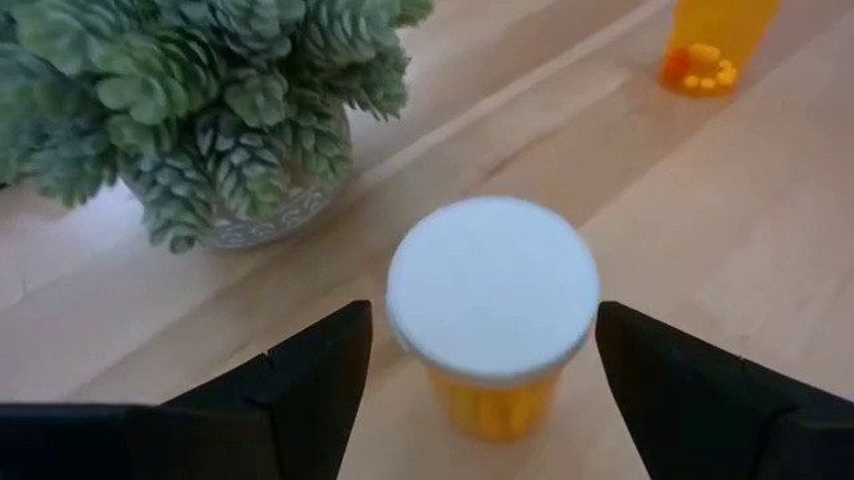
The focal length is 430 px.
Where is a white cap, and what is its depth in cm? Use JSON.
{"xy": [494, 295], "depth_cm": 8.9}
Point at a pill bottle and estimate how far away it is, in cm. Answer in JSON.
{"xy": [718, 26], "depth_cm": 18.9}
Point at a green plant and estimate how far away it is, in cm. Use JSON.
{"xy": [179, 95], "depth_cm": 9.9}
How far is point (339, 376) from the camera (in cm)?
8.4
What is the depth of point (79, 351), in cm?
16.9
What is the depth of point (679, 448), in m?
0.07
